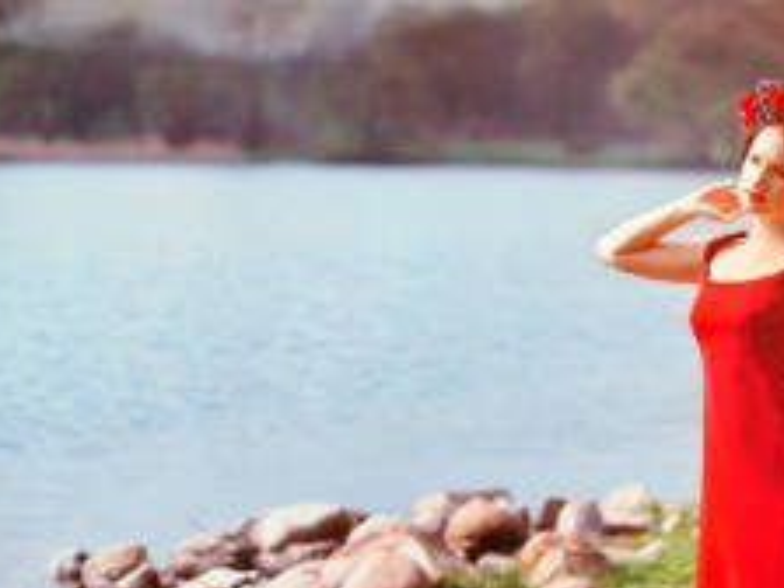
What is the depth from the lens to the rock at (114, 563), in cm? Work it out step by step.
Edges: (81, 573), (148, 555)
Actual size across the line of sight ~ 38.9 cm
Size in pixels = sqrt((148 - 81)**2 + (573 - 555)**2) = 69 px
Focal length ~ 2260 px
Distance from the camera = focal length * actual size / size in pixels = 2260 * 38.9 / 69 = 1274.1 cm
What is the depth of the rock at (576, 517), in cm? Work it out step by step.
Edges: (553, 528), (604, 528)
Actual size across the line of sight ~ 28.1 cm
Size in pixels = 604 - 553 = 51 px
Distance from the camera = focal length * actual size / size in pixels = 2260 * 28.1 / 51 = 1245.2 cm
